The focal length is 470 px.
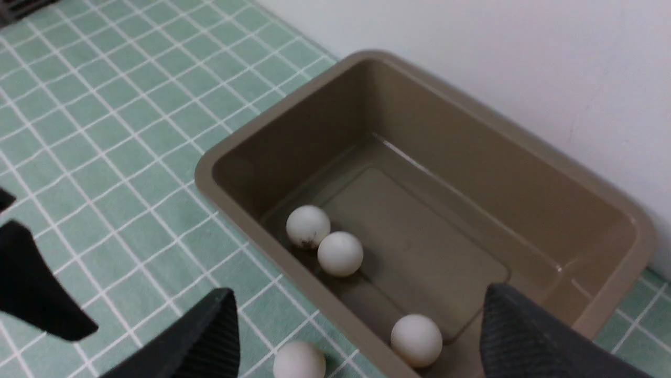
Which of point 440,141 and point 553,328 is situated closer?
point 553,328

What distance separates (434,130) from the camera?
0.448 m

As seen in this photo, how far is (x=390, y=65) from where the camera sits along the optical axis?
0.439 meters

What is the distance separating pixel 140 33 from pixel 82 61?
0.079 meters

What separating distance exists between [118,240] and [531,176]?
37.7 cm

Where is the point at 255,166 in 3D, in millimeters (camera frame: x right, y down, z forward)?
(-80, -28, 421)

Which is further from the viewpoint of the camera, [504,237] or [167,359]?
[504,237]

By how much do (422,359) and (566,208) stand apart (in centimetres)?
17.6

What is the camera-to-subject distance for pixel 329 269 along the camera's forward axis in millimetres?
402

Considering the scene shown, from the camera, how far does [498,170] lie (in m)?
0.424

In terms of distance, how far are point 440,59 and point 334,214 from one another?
0.185 m

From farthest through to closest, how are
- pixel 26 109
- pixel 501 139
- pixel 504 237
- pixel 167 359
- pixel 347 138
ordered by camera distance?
pixel 26 109
pixel 347 138
pixel 504 237
pixel 501 139
pixel 167 359

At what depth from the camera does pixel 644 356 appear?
15.29 inches

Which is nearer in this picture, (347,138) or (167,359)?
(167,359)

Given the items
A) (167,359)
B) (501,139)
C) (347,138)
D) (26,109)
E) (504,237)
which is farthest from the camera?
(26,109)

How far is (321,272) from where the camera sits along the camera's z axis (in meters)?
0.426

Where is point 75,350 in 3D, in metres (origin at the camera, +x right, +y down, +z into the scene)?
(-0.222, 0.126, 0.391)

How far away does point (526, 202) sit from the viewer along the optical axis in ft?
1.393

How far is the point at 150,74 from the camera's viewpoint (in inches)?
22.46

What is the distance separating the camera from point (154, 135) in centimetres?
51.8

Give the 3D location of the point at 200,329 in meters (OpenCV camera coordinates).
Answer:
(-0.028, 0.026, 0.093)

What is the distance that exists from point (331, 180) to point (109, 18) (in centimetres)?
39.7

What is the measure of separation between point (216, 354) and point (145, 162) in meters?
0.442
